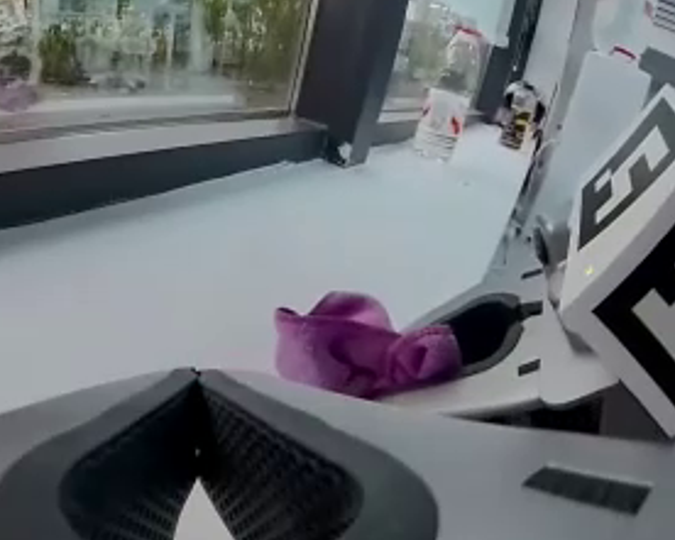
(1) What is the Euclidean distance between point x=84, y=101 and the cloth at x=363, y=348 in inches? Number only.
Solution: 14
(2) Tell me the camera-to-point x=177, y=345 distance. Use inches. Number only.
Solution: 8
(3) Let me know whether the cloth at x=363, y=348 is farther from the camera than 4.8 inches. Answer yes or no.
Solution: yes
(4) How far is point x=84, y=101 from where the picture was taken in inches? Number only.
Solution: 11
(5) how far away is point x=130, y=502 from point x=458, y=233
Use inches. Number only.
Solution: 19
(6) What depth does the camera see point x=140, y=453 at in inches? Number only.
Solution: 3
